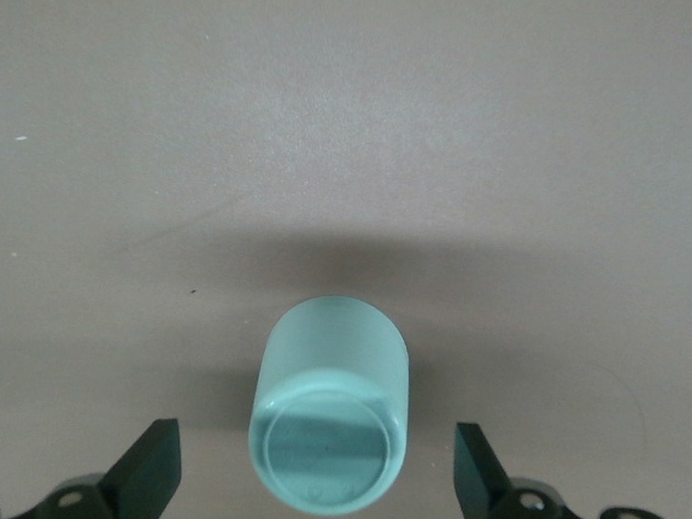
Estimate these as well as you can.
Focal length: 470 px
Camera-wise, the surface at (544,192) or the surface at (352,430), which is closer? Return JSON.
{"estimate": "surface at (352,430)"}
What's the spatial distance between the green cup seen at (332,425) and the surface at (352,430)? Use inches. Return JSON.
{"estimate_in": 0.3}
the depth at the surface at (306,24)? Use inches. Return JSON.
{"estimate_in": 8.6}
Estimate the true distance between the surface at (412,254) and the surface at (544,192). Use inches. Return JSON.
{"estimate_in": 2.8}
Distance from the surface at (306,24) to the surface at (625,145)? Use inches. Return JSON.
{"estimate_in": 6.4}
